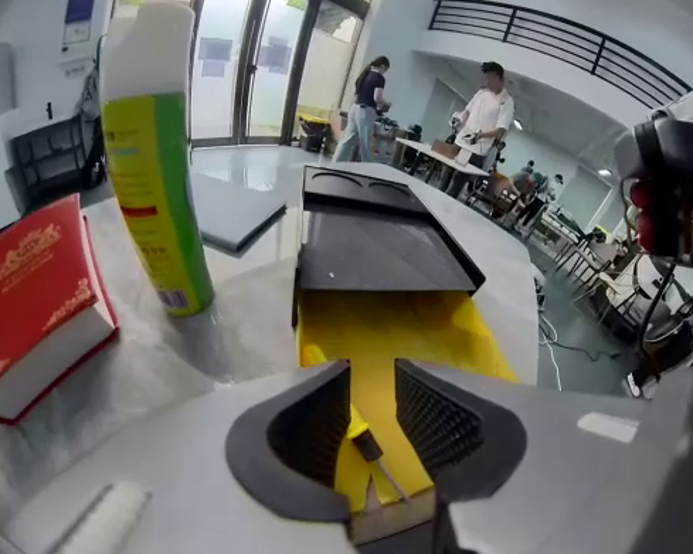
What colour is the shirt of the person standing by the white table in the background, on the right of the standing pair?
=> White
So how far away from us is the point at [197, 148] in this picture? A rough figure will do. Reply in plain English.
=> About 2347 millimeters.
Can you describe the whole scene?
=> A black two-jaw gripper is held over a light grey table, with a small tool with a yellow handle near its jaws. On the table there are also a red book, a tall bottle and a black and yellow container. Behind it is a bright room with glass doors, people, tables and chairs, and a railing above.
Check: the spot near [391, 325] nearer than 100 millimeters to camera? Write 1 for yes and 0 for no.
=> 0
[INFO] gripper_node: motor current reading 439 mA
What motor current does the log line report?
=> 439 mA
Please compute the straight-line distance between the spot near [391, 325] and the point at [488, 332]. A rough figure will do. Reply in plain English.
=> Roughly 106 millimeters.
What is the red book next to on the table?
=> The red book is next to a bottle with a white top and a green and yellow label.
